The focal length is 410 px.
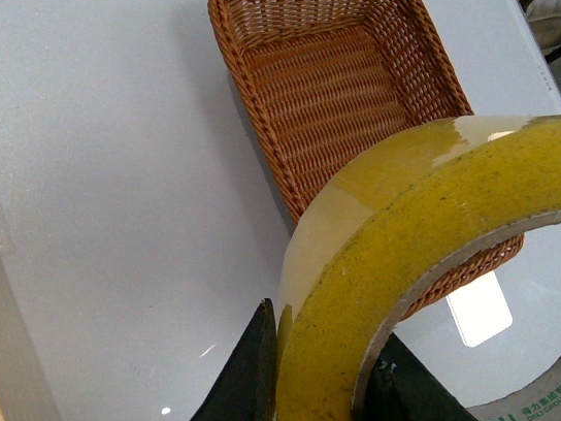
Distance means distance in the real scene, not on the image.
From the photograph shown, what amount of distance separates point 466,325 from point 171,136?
367 mm

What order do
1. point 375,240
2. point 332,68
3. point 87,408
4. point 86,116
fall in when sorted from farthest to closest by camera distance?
point 332,68, point 86,116, point 87,408, point 375,240

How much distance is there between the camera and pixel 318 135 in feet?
1.426

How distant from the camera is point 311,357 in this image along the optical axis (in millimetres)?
72

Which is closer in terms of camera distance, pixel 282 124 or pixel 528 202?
pixel 528 202

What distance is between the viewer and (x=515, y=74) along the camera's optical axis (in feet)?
1.950

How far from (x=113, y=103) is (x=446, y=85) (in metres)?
0.342

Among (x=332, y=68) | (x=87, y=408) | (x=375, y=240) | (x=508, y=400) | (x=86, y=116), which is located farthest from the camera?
(x=332, y=68)

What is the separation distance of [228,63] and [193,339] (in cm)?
24.6

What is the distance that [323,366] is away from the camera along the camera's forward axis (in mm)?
72

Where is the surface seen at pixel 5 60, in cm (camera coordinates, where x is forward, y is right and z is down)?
(36.5, -24.5, -13.4)

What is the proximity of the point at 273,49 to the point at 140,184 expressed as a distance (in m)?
0.204

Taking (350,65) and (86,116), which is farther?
(350,65)

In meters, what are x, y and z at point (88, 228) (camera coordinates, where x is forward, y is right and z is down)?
(0.349, -0.165, 0.016)

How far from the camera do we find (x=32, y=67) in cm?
37.2

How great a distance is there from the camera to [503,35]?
2.008 feet

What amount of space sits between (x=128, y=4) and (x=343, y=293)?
451mm

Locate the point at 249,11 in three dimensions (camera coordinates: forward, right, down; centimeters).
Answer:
(41.4, -3.1, -19.6)

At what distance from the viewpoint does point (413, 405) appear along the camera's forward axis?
6.5 cm

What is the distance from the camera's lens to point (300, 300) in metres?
0.073

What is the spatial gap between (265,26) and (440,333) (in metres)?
0.370

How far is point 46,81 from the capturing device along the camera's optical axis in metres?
0.373

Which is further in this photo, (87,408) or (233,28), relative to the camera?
(233,28)
